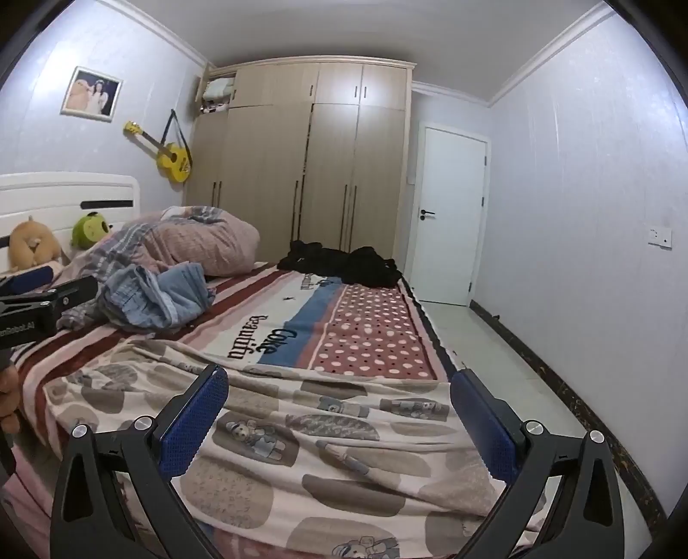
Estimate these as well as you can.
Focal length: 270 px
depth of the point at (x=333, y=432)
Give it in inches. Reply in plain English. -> The point at (x=333, y=432) appears at a camera distance of 12.1 inches.
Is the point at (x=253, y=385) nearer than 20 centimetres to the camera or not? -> nope
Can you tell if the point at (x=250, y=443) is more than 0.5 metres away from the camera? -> nope
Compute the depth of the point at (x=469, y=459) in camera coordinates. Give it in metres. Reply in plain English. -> Measured from the camera, the point at (x=469, y=459) is 0.258 metres away.
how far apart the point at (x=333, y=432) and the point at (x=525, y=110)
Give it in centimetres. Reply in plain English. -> The straight-line distance between the point at (x=333, y=432) and the point at (x=525, y=110) is 276.8 centimetres.
